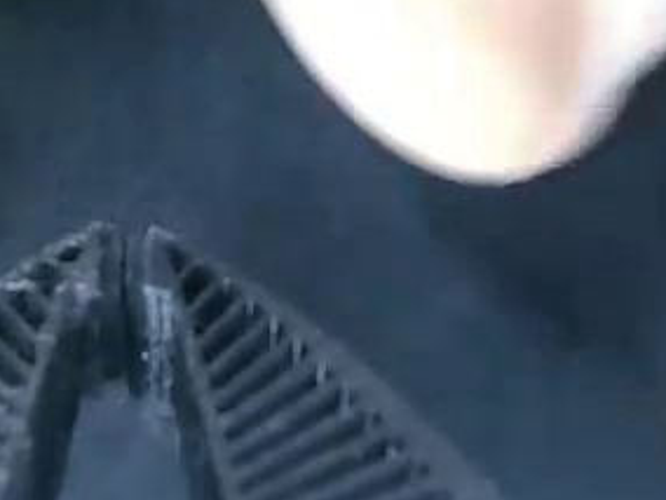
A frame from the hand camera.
Question: Quick one: depth of pixel 195,88, in cm? Use a full sentence.
Answer: The range from the camera to pixel 195,88 is 15.8 cm.

Question: Estimate, in the real 3D scene, the distance from pixel 467,266 to pixel 413,156. Give it in cm. Use a full sentence.
Answer: Pixel 413,156 lies at a distance from pixel 467,266 of about 2.0 cm.

Question: I'd like to know the distance between pixel 648,99 and pixel 181,41. Give it in cm. Use a full sentence.
Answer: Pixel 648,99 and pixel 181,41 sit about 7.3 cm from each other.

Question: Give me the depth of pixel 413,156. Give it in cm. Use a full sentence.
Answer: By my estimate, pixel 413,156 is 15.4 cm from the camera.

Question: distance camera pixel 648,99
Give it in cm. Use a full sentence.
Answer: Pixel 648,99 appears at a camera distance of 17.2 cm.

Question: Guess how far pixel 331,130 is from the lens. Give it in cm. Use a full sentence.
Answer: Relative to the camera, pixel 331,130 sits at a depth of 16.1 cm.

Question: Checking: how far is pixel 467,266 from my camera right now, in cm? Use a full sentence.
Answer: The photo places pixel 467,266 at a depth of 16.4 cm.

